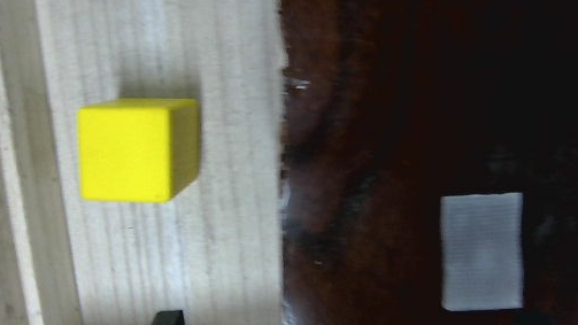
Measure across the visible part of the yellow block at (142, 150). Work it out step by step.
True span ≈ 6.1 cm
Opposite edges: (79, 150), (199, 150)
Span in the image = 199 − 79 = 120 px
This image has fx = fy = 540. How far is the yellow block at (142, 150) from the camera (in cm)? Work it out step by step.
Distance = focal length × true span / span in the image = 540 × 6.1 / 120 = 27.4 cm
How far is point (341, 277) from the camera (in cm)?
22.0
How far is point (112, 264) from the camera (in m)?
0.320
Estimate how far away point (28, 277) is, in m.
0.285
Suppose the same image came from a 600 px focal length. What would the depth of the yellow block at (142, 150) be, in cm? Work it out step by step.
Distance = focal length × true span / span in the image = 600 × 6.1 / 120 = 30.5 cm
